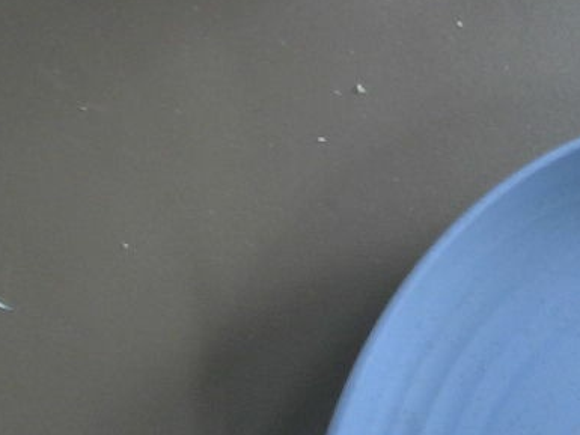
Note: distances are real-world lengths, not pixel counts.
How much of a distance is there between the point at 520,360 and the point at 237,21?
0.117m

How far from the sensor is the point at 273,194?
183 mm

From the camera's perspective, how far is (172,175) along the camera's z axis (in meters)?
0.179

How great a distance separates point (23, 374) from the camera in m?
0.169

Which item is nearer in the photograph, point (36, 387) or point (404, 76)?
point (36, 387)

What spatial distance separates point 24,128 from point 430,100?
106 mm

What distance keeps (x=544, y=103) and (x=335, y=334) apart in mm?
90

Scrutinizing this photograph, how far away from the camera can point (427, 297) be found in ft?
0.525

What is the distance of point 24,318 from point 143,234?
33 mm

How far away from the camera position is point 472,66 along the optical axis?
0.196 metres

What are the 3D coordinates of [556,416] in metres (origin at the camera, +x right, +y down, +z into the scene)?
(0.071, 0.053, 0.186)

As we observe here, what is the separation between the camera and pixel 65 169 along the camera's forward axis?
0.175 metres

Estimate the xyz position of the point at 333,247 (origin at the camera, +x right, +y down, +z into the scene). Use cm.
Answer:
(1.1, 0.8, 18.4)

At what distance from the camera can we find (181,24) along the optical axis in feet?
0.603

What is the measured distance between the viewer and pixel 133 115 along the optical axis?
0.179 meters

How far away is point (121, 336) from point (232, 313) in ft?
0.089

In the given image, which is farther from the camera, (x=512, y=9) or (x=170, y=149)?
(x=512, y=9)

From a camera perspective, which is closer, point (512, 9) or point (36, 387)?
point (36, 387)

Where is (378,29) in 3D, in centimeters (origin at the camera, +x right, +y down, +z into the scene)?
(2.5, -5.3, 19.3)

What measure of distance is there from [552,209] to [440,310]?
0.039 m

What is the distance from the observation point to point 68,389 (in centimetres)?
17.0
